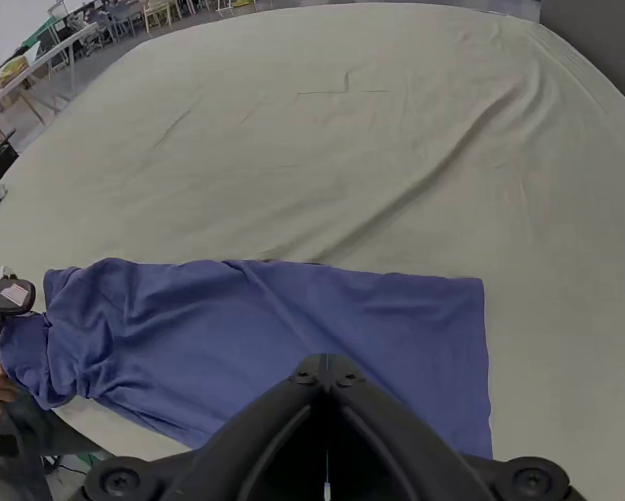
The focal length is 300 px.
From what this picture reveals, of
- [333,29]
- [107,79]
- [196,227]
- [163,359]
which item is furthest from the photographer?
[107,79]

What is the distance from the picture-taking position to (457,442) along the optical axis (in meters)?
0.193

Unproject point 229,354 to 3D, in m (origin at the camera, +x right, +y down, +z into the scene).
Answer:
(-0.079, 0.099, 0.270)

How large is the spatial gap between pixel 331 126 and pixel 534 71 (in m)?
0.552

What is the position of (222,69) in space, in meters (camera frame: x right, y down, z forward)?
(-0.237, -0.463, 0.660)

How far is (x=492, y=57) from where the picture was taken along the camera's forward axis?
544mm

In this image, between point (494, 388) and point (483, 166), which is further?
point (483, 166)

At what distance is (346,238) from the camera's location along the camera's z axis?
32.1 cm

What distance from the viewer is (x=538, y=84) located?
461 mm

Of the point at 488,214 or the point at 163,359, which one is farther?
the point at 488,214

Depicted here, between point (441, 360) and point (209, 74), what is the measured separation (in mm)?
788

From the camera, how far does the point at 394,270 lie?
29.3cm

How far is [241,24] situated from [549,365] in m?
1.347

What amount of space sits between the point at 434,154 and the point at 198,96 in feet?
1.713

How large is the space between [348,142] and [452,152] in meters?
0.149

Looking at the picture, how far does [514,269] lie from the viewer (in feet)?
0.884

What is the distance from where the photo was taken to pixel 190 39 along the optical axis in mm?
957

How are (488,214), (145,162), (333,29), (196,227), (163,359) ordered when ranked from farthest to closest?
(333,29) > (145,162) > (196,227) > (488,214) > (163,359)

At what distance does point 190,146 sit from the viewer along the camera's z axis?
0.472 m

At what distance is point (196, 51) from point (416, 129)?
84.4 cm

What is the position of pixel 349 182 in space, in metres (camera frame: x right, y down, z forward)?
(0.046, -0.086, 0.368)

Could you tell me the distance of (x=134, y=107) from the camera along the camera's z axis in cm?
64.0
